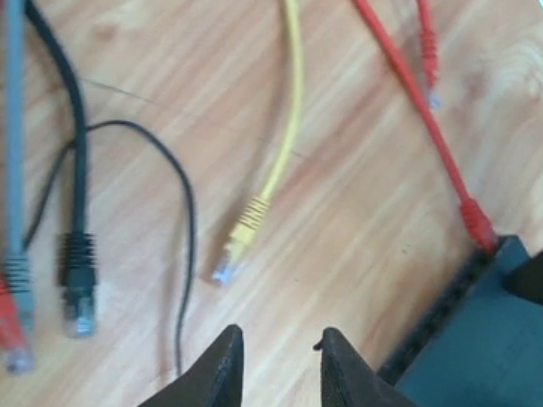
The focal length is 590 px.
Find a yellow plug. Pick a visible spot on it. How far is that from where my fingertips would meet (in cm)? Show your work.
Where the fingertips would meet: at (280, 348), depth ≈ 14.9 cm
Yellow plug: at (250, 222), depth ≈ 28.5 cm
Forward = object depth - fingertip depth = 28.5 - 14.9 = 13.6 cm
Right of the fingertips ≈ -1.6 cm
Down from the fingertips ≈ -4.3 cm
Distance = sqrt(forward^2 + right^2 + down^2) = sqrt(13.6^2 + (-1.6)^2 + (-4.3)^2) = 14.4 cm
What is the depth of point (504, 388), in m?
0.342
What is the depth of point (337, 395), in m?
0.111
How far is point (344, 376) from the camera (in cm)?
11.4
